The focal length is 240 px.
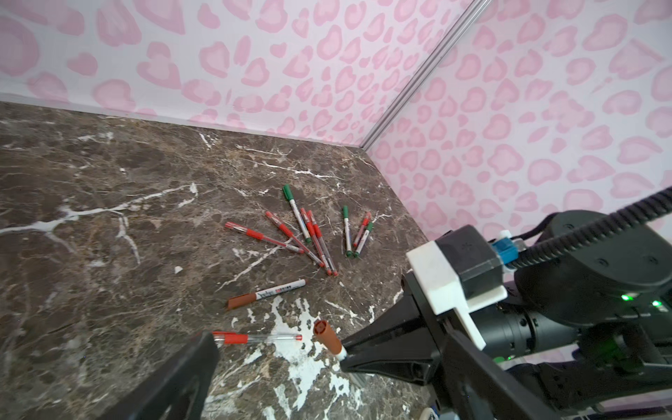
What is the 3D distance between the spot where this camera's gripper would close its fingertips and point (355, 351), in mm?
127

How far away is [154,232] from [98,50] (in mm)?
281

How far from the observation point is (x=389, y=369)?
0.20 meters

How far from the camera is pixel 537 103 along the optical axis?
2.107 ft

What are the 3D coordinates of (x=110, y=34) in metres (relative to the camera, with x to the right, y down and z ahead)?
(-0.327, -0.248, 0.355)

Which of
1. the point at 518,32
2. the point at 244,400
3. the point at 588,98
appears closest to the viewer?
the point at 244,400

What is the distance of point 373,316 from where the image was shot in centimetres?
47.6

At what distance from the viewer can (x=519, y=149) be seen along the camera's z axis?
0.68 m

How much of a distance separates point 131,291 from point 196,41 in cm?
39.6

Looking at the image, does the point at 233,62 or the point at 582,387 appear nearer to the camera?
the point at 582,387

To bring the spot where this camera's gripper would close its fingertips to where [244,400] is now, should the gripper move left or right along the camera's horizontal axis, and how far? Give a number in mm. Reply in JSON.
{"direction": "left", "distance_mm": 98}

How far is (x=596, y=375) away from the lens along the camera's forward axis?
0.20 metres

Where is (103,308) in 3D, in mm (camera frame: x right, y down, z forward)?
(-246, 102, 259)

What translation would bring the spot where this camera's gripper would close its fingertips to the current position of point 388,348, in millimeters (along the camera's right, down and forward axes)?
(50, 54, 97)

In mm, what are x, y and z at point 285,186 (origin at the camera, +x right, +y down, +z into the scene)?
(-95, -49, 535)

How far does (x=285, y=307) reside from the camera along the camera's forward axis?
14.96 inches

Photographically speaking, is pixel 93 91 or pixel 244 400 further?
pixel 93 91

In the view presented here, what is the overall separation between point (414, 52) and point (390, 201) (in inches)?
17.50

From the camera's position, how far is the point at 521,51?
651 millimetres

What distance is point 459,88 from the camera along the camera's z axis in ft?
2.49

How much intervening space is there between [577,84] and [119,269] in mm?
1000

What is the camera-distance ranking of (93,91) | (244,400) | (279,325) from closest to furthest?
(244,400) → (279,325) → (93,91)

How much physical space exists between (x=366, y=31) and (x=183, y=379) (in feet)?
2.32

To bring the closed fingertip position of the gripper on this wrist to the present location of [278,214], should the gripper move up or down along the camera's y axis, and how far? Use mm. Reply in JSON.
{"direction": "up", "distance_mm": 42}

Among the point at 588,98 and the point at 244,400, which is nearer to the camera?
the point at 244,400

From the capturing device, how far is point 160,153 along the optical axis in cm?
41.1

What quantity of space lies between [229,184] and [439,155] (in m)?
0.70
